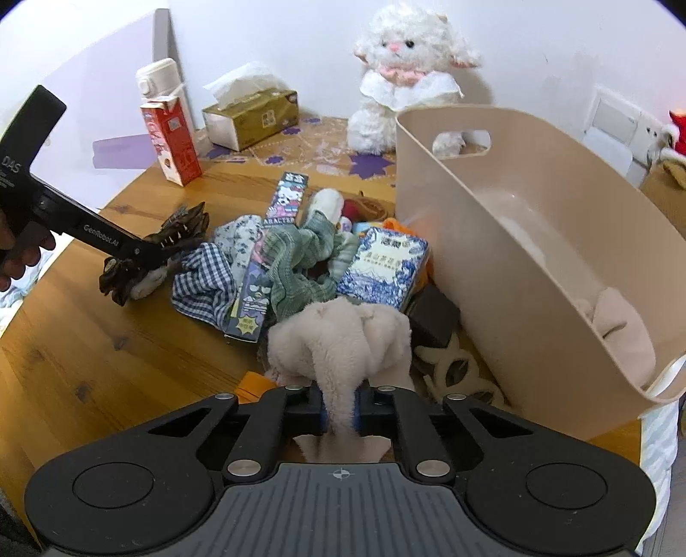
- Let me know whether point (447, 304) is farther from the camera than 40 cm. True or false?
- False
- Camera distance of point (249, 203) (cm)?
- About 35.4 cm
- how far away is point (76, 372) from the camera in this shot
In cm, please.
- About 22.5 cm
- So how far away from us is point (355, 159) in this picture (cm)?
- About 40.6 cm
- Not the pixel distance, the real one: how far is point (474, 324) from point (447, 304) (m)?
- About 0.024 m
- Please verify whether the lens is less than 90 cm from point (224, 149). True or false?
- True
